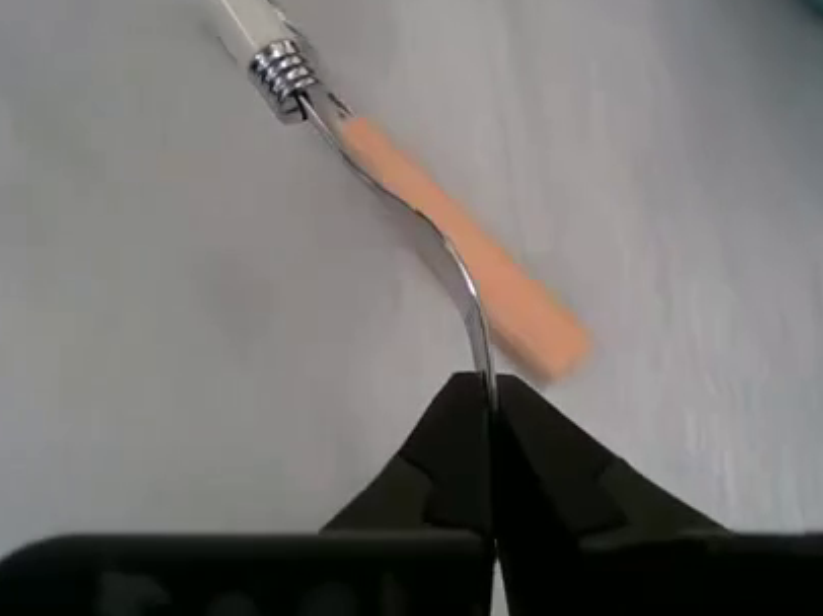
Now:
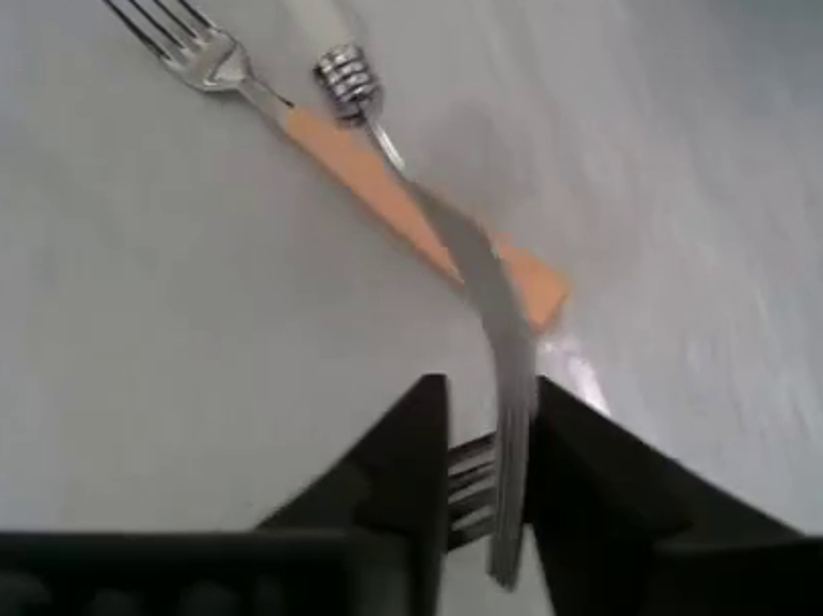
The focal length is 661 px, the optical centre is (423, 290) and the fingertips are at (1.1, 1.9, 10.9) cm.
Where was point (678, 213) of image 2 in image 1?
[695, 295]
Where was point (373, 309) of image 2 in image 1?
[394, 326]
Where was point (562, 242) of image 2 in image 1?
[588, 296]
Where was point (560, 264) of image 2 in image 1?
[583, 317]
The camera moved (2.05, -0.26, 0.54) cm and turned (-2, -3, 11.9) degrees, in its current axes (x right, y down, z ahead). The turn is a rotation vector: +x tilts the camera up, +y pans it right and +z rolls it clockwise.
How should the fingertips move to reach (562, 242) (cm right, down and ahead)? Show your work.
Same point in image 1: (588, 296)
Lens distortion: small
Corrected for the turn = (588, 296) rotated by (2, 3, -11.9) degrees = (621, 235)
Shift in x = 621 - 562 = 59 px
Pixels from centre = 621 - 423 = 198 px
Depth = (focal length × move right - pixels from centre × move ahead) / shift = (661 × 2.05 - 198 × 0.54) / 59 = (1355.05 - 106.92) / 59 = 1248.13 / 59 = 21.2 cm
Right of the camera = (x - centre x) × depth / focal length = (562 - 423) × 21.2 / 661 = 4.5 cm
Down from the camera = (y - centre y) × depth / focal length = (242 - 290) × 21.2 / 661 = -1.5 cm
From the fingertips = (right, down, depth) - fingertips = (4.5, -1.5, 21.2) - (1.1, 1.9, 10.9) = (3.4, -3.4, 10.3) cm
Between the fingers? no
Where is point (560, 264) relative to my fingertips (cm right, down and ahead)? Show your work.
Same point in image 1: (583, 317)
Lens distortion: small
Corrected for the turn = (583, 317) rotated by (2, 3, -11.9) degrees = (620, 257)
Shift in x = 620 - 560 = 60 px
Pixels from centre = 620 - 423 = 197 px
Depth = (focal length × move right - pixels from centre × move ahead) / shift = (661 × 2.05 - 197 × 0.54) / 60 = (1355.05 - 106.38) / 60 = 1248.67 / 60 = 20.8 cm
Right of the camera = (x - centre x) × depth / focal length = (560 - 423) × 20.8 / 661 = 4.3 cm
Down from the camera = (y - centre y) × depth / focal length = (264 - 290) × 20.8 / 661 = -0.8 cm
From the fingertips = (right, down, depth) - fingertips = (4.3, -0.8, 20.8) - (1.1, 1.9, 10.9) = (3.2, -2.7, 9.9) cm
Between the fingers? no
